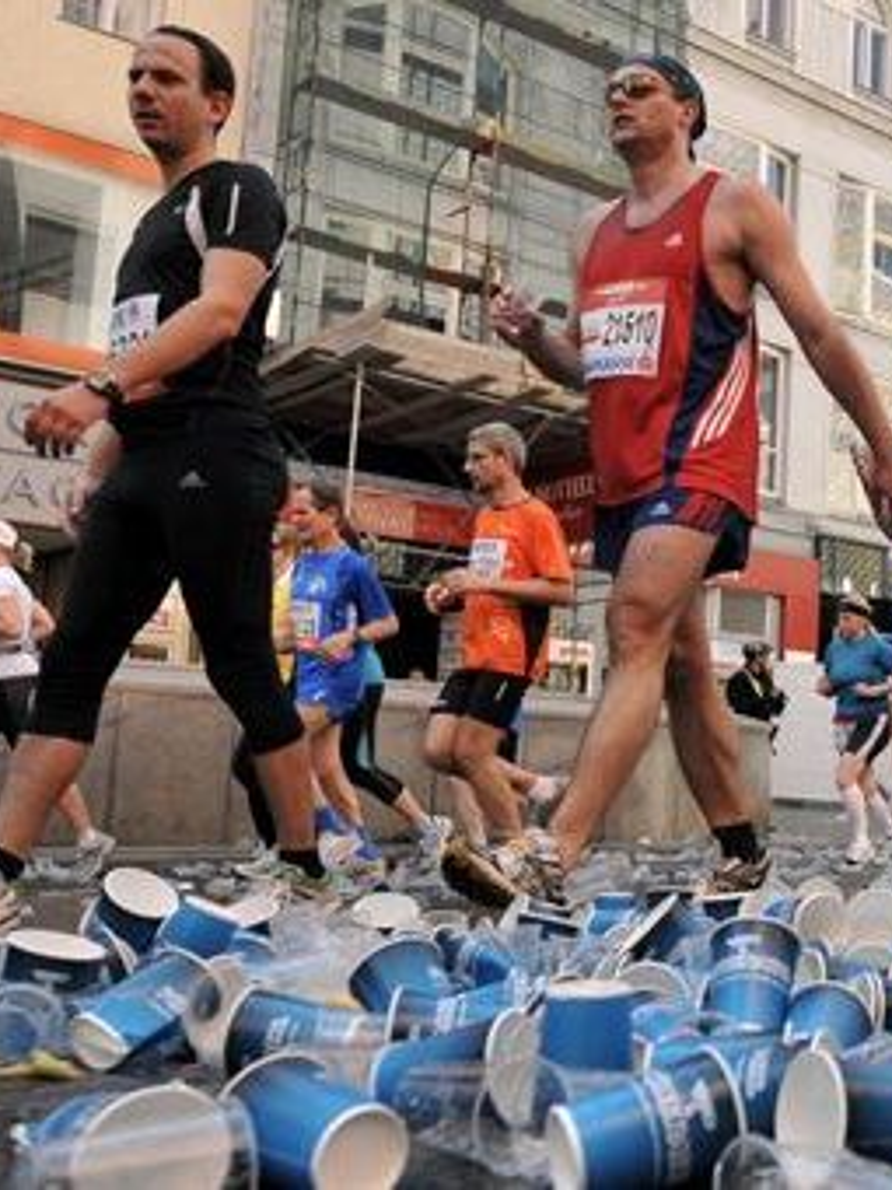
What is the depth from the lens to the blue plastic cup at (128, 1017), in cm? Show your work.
Edge pixels: (74, 1056), (205, 964)
Actual span across the view ~ 23.1 cm
Apparent span = sqrt((205 - 74)**2 + (1056 - 964)**2) = 160 px
Focal length ~ 1610 px
Distance from the camera = focal length * actual span / apparent span = 1610 * 23.1 / 160 = 232.4 cm
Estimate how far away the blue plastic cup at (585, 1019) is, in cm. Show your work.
Edge pixels: (541, 1002), (643, 1002)
Actual span across the view ~ 11.9 cm
Apparent span = 643 - 541 = 102 px
Distance from the camera = focal length * actual span / apparent span = 1610 * 11.9 / 102 = 187.8 cm
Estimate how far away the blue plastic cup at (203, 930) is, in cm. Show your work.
Edge pixels: (164, 919), (230, 947)
Actual span across the view ~ 12.3 cm
Apparent span = sqrt((230 - 164)**2 + (947 - 919)**2) = 72 px
Distance from the camera = focal length * actual span / apparent span = 1610 * 12.3 / 72 = 275.0 cm
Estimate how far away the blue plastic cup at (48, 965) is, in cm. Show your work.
Edge pixels: (2, 952), (108, 971)
Actual span across the view ~ 17.3 cm
Apparent span = sqrt((108 - 2)**2 + (971 - 952)**2) = 108 px
Distance from the camera = focal length * actual span / apparent span = 1610 * 17.3 / 108 = 257.9 cm
